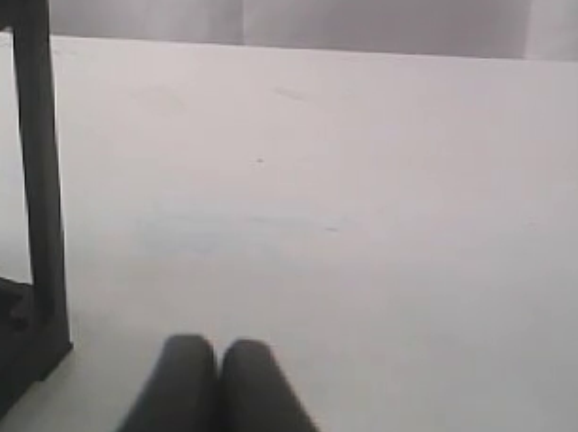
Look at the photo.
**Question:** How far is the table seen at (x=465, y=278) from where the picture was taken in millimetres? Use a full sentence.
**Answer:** The table seen at (x=465, y=278) sits 454 mm from the camera.

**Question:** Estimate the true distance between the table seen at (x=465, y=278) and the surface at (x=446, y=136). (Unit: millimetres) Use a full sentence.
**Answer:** As the crow flies, the table seen at (x=465, y=278) to the surface at (x=446, y=136) is 142 mm.

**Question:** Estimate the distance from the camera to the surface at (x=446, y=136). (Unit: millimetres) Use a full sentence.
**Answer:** Along the camera's viewing axis, the surface at (x=446, y=136) is 573 mm out.

